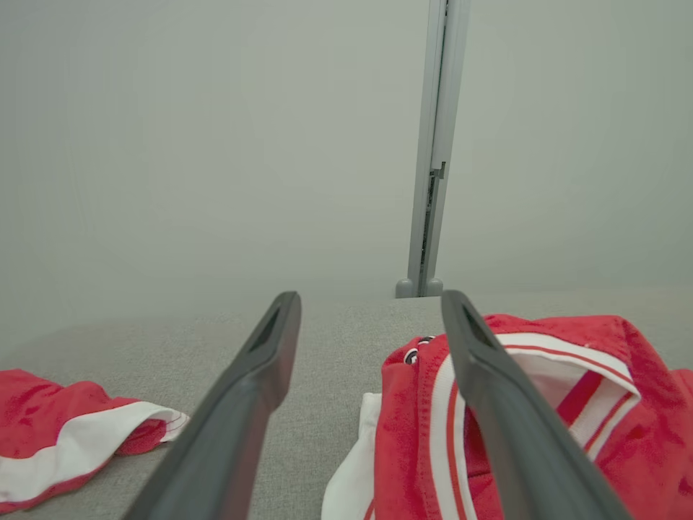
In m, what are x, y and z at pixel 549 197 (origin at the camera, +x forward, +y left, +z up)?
(0.744, -0.447, 0.139)

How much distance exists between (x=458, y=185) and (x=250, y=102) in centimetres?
42.0

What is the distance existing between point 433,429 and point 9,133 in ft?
2.647

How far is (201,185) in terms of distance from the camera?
678 millimetres

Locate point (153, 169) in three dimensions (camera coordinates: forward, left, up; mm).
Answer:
(660, 341, 161)

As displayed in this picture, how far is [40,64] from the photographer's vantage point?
0.583 m

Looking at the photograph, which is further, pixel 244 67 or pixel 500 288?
pixel 500 288

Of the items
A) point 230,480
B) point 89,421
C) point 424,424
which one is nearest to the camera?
point 230,480

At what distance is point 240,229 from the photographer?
2.350ft

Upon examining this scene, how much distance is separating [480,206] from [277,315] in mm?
726

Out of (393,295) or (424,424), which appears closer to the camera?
(424,424)

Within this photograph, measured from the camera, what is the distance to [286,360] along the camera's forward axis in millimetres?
86

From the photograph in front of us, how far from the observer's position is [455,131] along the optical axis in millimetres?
676

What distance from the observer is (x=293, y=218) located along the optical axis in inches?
28.28

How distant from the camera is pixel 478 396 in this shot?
73mm

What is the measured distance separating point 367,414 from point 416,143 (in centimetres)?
56.3

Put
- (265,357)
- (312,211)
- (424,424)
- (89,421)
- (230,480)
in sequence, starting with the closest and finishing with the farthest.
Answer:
(230,480), (265,357), (424,424), (89,421), (312,211)

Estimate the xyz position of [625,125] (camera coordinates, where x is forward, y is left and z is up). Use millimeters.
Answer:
(696, -592, 289)

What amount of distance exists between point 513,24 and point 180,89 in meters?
0.590

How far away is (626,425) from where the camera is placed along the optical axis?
0.177m

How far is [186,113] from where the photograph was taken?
2.069 feet

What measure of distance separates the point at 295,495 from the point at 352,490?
37 mm

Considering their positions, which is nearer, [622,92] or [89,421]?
[89,421]
